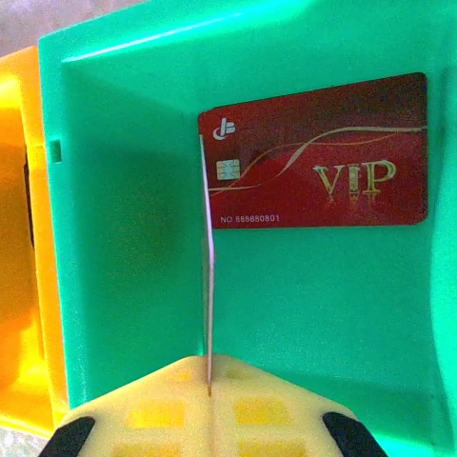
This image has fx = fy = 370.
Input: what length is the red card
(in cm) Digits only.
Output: 8.6
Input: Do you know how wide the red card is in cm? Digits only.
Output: 5.3
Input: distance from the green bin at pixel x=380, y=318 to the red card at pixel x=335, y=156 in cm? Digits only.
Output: 6.6
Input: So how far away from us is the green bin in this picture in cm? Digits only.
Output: 14.5
